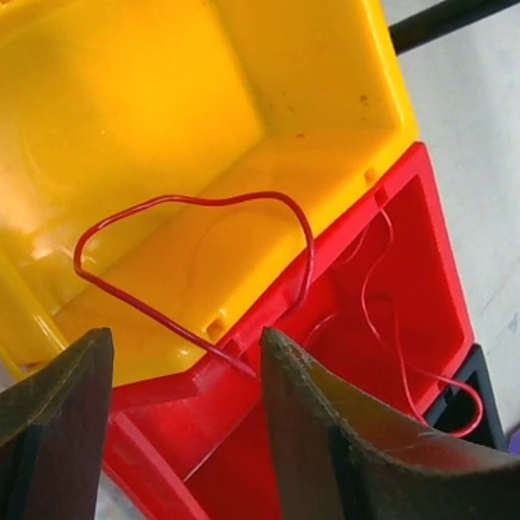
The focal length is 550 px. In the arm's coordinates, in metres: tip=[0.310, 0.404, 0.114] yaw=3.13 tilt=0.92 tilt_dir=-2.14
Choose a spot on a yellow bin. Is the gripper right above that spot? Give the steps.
Yellow bin: pixel (101, 73)
Where the gripper would land: (59, 293)
Error right in the picture ~ 0.019 m
Error up in the picture ~ 0.089 m
Picture right, in the arm's axes = (cos(yaw), sin(yaw)) = (cos(3.13), sin(3.13)) = (-1.000, 0.012)
Picture up, in the arm's axes = (-sin(yaw), cos(yaw)) = (-0.012, -1.000)
Move = error right * picture right + error up * picture up = 0.019 * (-1.000, 0.012) + 0.089 * (-0.012, -1.000) = (-0.020, -0.089) m
Goal = tip + move = (0.310, 0.404) + (-0.020, -0.089) = (0.290, 0.315) m
Length of the move = sqrt((-0.020)**2 + (-0.089)**2) = 0.091 m
Lined up (within 0.02 m)? 0.091 >= 0.02, so no
